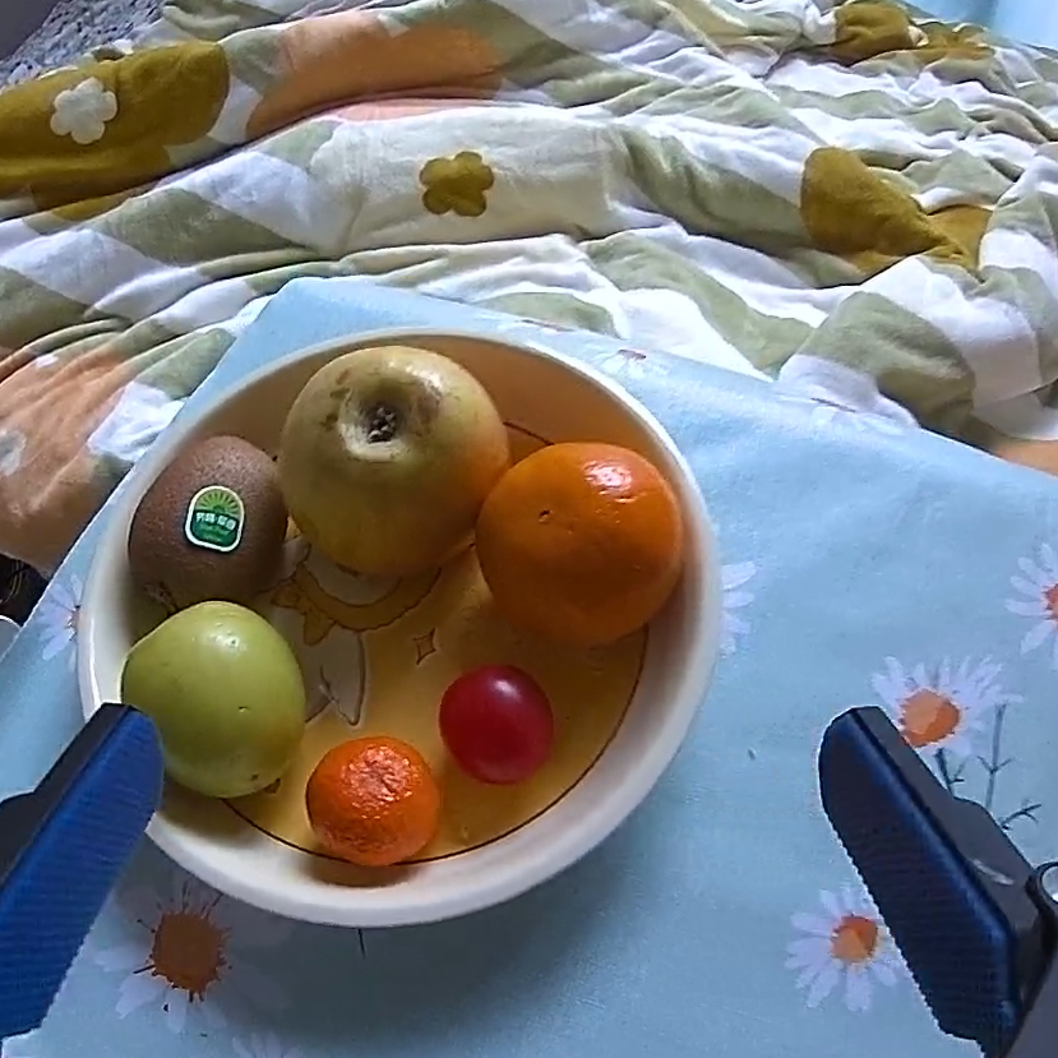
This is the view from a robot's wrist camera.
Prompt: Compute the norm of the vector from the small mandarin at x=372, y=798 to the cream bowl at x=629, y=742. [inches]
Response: ~2.8 inches.

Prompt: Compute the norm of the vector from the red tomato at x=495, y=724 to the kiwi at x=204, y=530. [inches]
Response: ~4.2 inches.

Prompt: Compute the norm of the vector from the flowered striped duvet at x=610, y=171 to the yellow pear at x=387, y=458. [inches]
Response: ~19.7 inches.

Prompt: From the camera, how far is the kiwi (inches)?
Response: ~9.2 inches.

